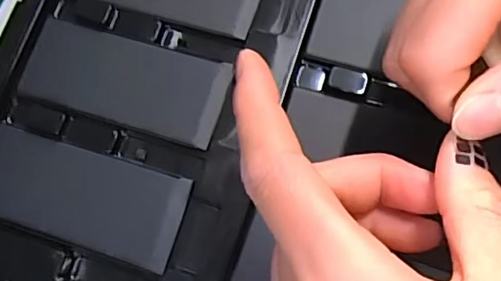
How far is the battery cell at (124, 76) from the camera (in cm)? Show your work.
Endpoints: (32, 51), (221, 110)
Physical span ≈ 9.5 cm
Apparent span = √((221 − 32)² + (110 − 51)²) = 198 px
Focal length ≈ 530 px
Depth = focal length × physical span ÷ apparent span = 530 × 9.5 ÷ 198 = 25.4 cm
